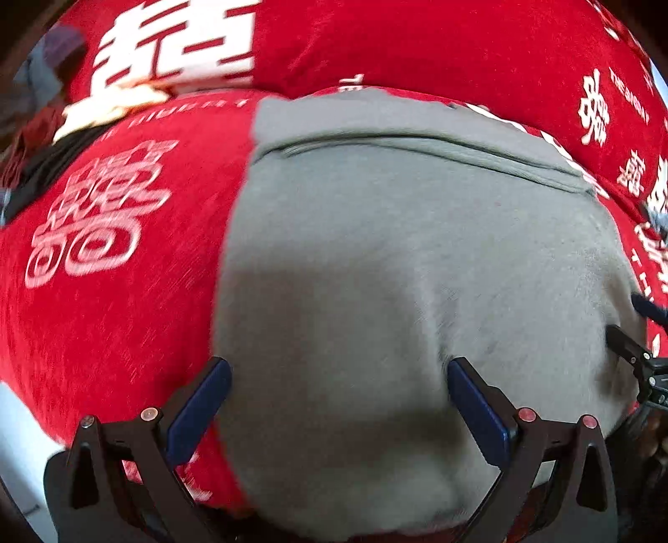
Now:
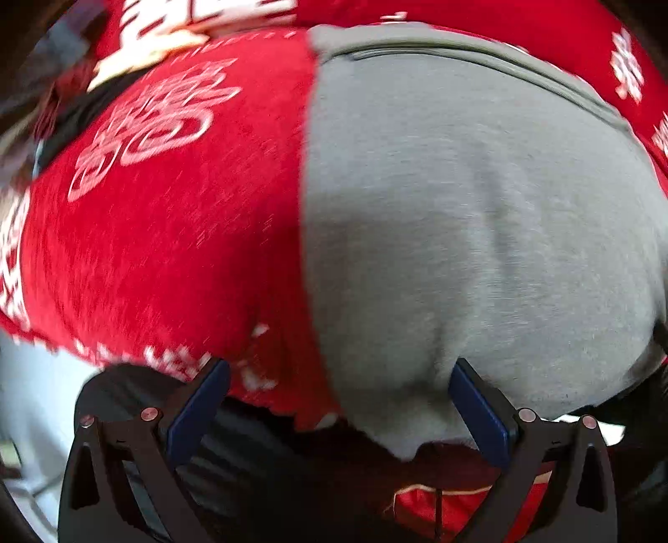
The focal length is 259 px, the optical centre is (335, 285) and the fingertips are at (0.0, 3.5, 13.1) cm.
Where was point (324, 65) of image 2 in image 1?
[254, 165]
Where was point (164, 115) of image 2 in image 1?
[102, 216]
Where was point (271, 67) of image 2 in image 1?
[210, 156]
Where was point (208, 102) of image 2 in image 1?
[139, 210]
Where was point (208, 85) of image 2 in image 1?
[143, 181]
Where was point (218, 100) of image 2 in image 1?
[148, 208]
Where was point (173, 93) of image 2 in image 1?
[113, 184]
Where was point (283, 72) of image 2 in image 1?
[218, 167]
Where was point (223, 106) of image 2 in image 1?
[152, 219]
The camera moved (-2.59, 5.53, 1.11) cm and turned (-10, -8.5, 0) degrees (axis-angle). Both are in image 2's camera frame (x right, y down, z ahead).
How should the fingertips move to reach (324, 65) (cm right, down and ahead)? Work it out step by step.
Match in image 1: (254, 165)
Lens distortion: too large to triangulate
Depth by eye ~ 14.2 cm
Right of the camera ~ -0.9 cm
Down from the camera ~ -16.5 cm
From the fingertips = (right, down, depth) - fingertips = (-0.9, -16.5, 14.2) - (0.0, 3.5, 13.1) = (-0.9, -20.0, 1.1) cm
Would the fingertips close on that exact spot? no
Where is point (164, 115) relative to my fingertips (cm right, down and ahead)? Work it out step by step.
Match in image 1: (102, 216)
Lens distortion: too large to triangulate
Depth by eye ~ 13.7 cm
Right of the camera ~ -13.5 cm
Down from the camera ~ -13.5 cm
From the fingertips = (right, down, depth) - fingertips = (-13.5, -13.5, 13.7) - (0.0, 3.5, 13.1) = (-13.5, -17.0, 0.6) cm
Would the fingertips close on that exact spot? no
